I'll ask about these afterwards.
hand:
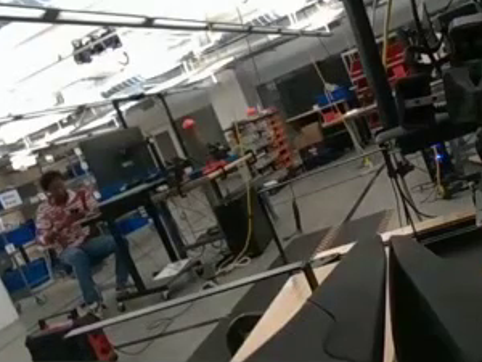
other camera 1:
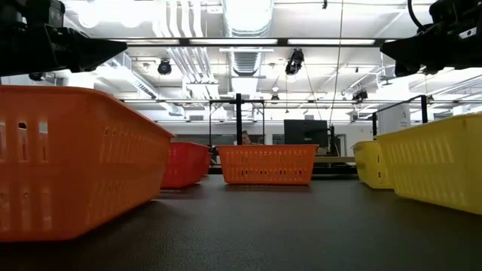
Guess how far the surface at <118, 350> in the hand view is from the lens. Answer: approximately 10.3 ft
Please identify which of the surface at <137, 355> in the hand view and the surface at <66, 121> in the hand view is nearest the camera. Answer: the surface at <137, 355> in the hand view
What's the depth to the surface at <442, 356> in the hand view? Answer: approximately 0.2 ft
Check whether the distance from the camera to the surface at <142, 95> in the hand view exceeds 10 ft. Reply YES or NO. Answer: YES
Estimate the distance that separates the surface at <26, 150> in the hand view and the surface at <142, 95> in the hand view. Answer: approximately 3.4 ft
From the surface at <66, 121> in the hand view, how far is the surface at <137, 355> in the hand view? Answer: approximately 8.3 ft
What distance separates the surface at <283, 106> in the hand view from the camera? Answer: approximately 14.9 ft
